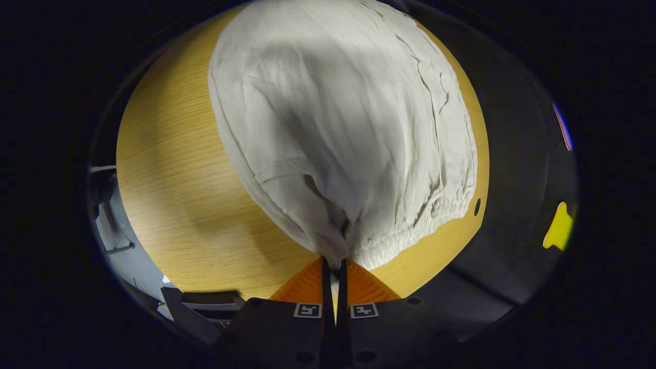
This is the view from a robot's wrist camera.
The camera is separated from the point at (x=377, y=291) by 7.5 cm.
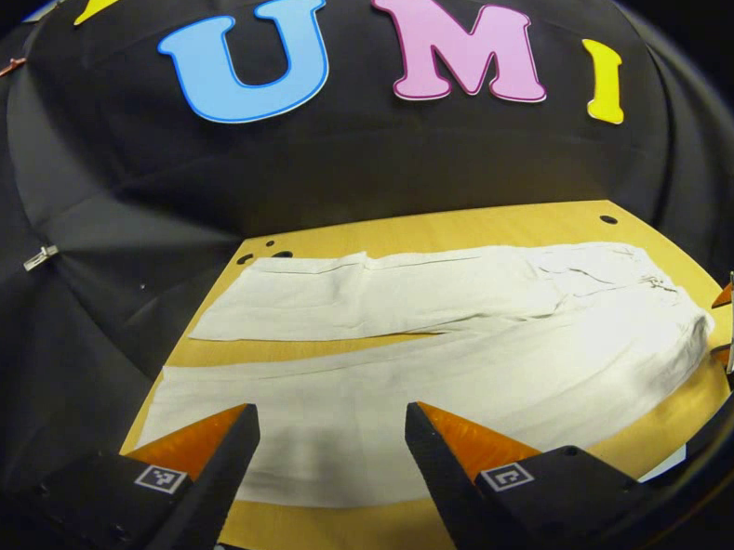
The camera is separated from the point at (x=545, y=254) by 46.6 cm.
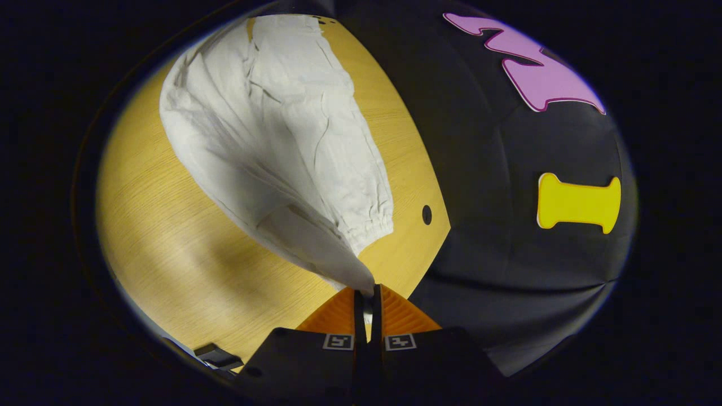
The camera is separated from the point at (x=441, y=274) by 58.7 cm.
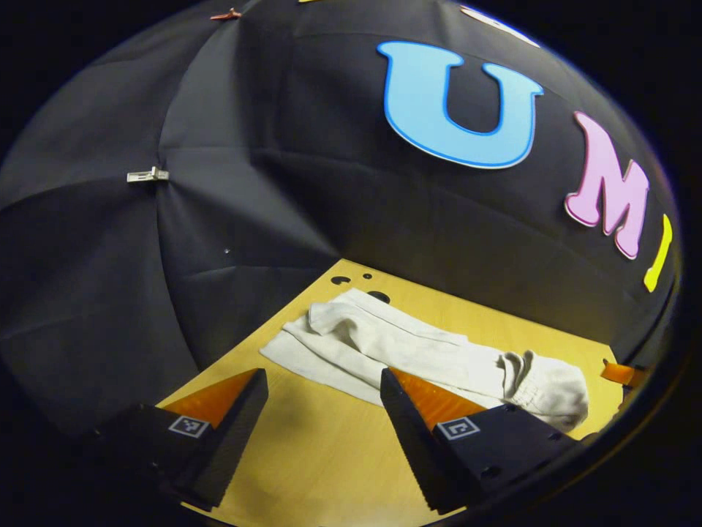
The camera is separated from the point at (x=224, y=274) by 54.3 cm.
